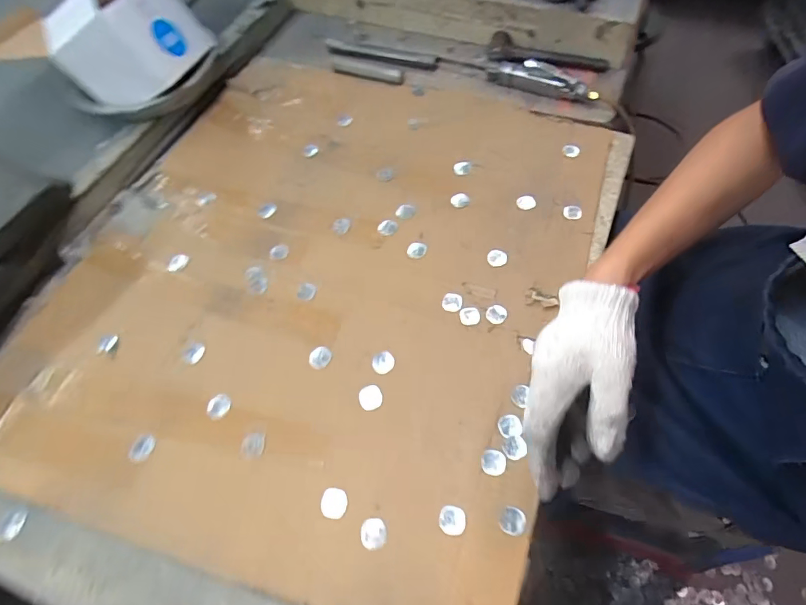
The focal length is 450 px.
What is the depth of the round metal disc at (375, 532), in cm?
41.1
